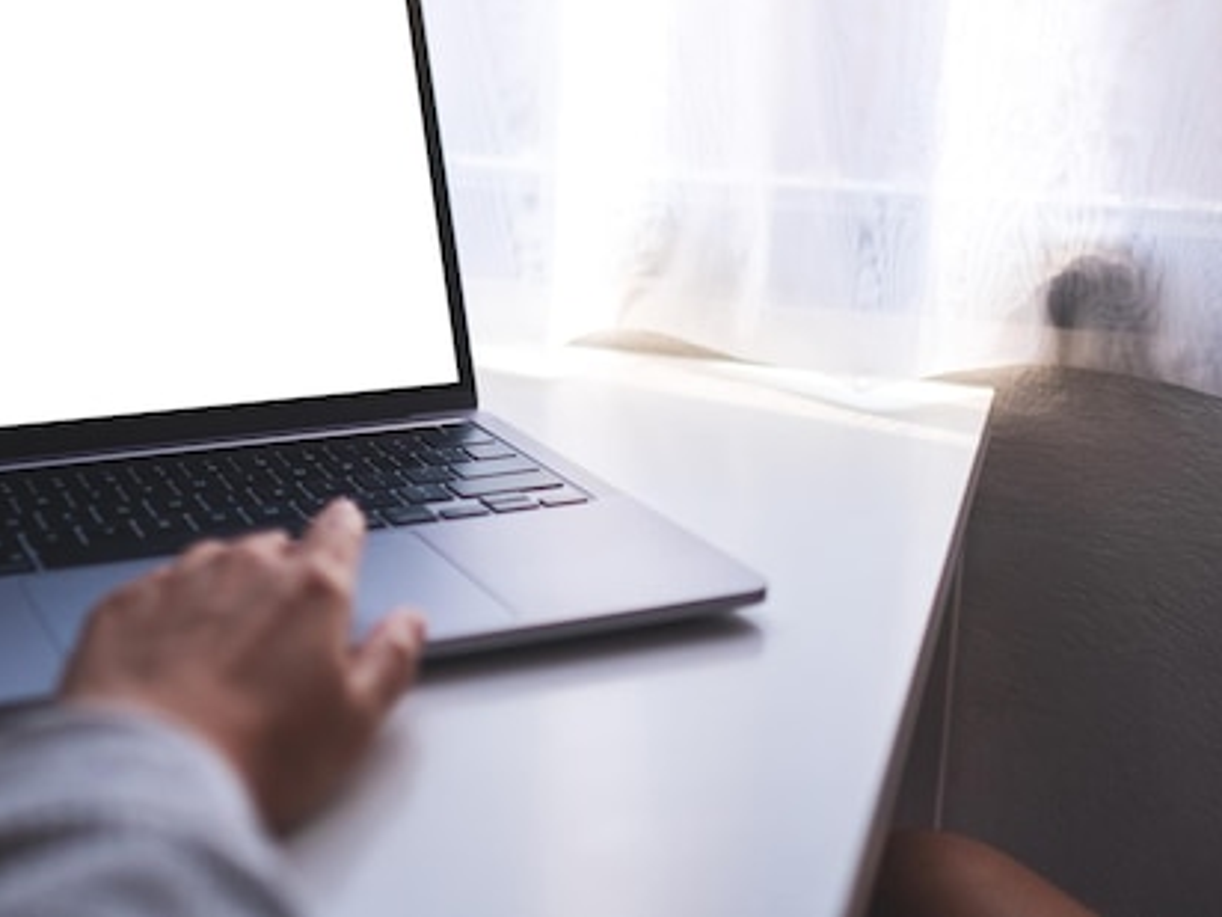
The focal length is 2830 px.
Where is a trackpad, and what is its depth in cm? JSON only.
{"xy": [422, 589], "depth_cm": 87.6}
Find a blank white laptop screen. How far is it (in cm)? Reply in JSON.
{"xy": [63, 191], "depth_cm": 102.8}
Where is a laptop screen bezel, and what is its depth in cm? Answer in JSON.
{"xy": [48, 431], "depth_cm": 99.9}
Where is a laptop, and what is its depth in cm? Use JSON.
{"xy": [87, 310], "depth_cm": 102.0}
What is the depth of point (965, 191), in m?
1.134
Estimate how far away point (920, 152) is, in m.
1.141
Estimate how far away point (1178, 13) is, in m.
1.089
